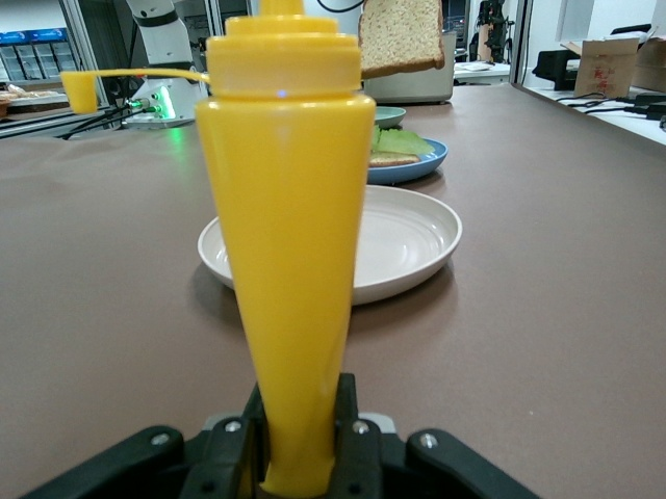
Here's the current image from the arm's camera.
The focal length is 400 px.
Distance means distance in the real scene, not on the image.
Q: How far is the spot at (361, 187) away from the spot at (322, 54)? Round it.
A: ~3 cm
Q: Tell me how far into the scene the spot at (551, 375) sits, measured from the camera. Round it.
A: ~19 cm
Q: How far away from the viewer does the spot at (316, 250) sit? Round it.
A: ~10 cm
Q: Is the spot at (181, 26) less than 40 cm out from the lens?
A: no
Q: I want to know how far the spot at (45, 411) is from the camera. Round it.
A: ~19 cm
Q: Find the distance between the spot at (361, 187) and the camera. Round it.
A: ~10 cm
